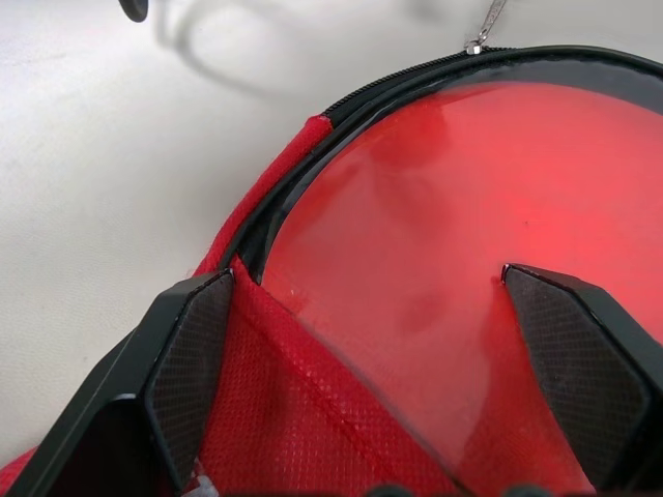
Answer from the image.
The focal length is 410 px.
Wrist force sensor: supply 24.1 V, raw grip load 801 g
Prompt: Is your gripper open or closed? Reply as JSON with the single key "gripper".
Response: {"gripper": "open"}

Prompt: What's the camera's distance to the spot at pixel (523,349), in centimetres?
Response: 9.6 cm.

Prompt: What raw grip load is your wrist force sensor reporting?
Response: 801 g

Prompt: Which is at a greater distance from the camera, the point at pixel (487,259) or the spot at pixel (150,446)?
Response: The point at pixel (487,259).

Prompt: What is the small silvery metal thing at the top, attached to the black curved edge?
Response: It is a zipper pull.

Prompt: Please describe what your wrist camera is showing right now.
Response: A red fabric item with a black zipper and a clear, shiny plastic panel lies on a pale, off-white surface. Two dark gripper fingers with textured pads reach in from the lower left and right. A small dark object is partly visible at the top edge, with a faint curved shadow near it.

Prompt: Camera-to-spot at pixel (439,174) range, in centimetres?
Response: 11.6 cm.

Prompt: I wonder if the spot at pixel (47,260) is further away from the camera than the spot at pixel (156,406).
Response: Yep.

